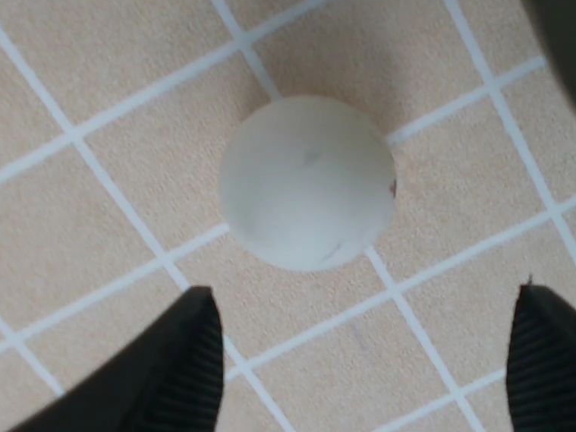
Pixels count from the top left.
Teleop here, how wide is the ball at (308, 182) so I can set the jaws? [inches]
Approximately 1.4in.
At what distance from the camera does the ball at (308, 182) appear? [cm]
About 13.1cm from the camera.
